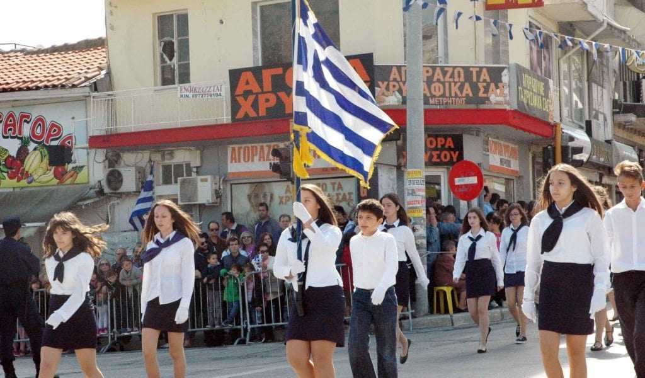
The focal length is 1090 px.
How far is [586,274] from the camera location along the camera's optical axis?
7.29 m

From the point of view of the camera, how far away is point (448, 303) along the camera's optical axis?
1728 centimetres

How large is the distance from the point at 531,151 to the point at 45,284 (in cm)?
1203

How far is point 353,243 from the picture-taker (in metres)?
8.53

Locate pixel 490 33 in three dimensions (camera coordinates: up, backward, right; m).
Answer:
(3.19, -22.33, 3.45)

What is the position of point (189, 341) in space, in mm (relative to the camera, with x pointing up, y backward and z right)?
(-2351, -16875, -2059)

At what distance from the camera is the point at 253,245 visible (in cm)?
1744

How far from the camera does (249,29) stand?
74.9ft

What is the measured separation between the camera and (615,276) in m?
8.39

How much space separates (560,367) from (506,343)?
6186 millimetres

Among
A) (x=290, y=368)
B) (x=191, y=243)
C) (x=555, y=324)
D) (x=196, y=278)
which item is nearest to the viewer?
(x=555, y=324)

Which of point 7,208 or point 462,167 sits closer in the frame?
point 462,167

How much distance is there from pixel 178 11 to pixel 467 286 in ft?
42.1

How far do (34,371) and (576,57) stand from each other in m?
18.4

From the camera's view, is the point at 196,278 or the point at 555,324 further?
the point at 196,278

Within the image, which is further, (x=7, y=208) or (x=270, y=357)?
(x=7, y=208)

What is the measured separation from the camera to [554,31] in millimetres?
26344

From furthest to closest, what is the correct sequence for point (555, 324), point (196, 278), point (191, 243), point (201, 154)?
point (201, 154), point (196, 278), point (191, 243), point (555, 324)

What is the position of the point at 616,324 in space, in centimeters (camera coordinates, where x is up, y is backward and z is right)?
(-181, -1466, 394)

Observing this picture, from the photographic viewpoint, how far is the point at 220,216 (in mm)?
22484

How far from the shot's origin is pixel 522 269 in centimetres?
1332

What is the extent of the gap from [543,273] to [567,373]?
2884 mm

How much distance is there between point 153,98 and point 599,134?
12485 millimetres
